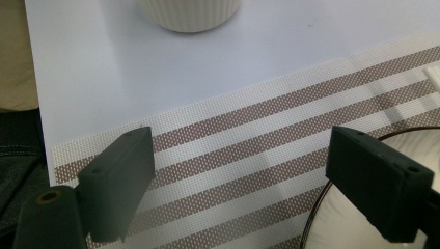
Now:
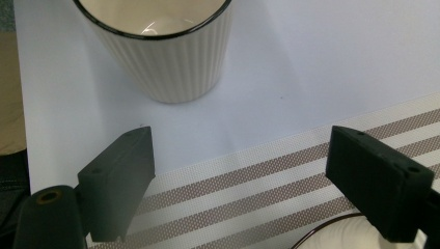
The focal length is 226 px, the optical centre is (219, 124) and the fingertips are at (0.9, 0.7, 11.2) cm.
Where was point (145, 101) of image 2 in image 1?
[156, 31]
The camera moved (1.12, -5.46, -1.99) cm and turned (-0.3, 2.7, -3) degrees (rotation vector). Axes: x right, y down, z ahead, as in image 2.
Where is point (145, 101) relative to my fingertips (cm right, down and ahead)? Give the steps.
In image 1: (156, 31)
Lens distortion: small
Without the rotation = (156, 31) rotated by (0.3, -2.7, 3) degrees = (149, 25)
Parallax in y = 25 − 101 = -76 px
Pixels from centre = 25 − 124 = -99 px
Depth = (focal length × move down − pixels from centre × move ahead) / parallax = (226 × (-5.46) − (-99) × (-1.99)) / (-76) = (-1233.96 − 197.01) / (-76) = -1430.97 / (-76) = 18.8 cm
Right of the camera = (x − centre x) × depth / focal length = (145 − 219) × 18.8 / 226 = -6.2 cm
Down from the camera = (y − centre y) × depth / focal length = (101 − 124) × 18.8 / 226 = -1.9 cm
Offset = (right, down, depth) − fingertips = (-6.2, -1.9, 18.8) − (0.9, 0.7, 11.2) = (-7.1, -2.6, 7.6) cm
Between the fingers? no
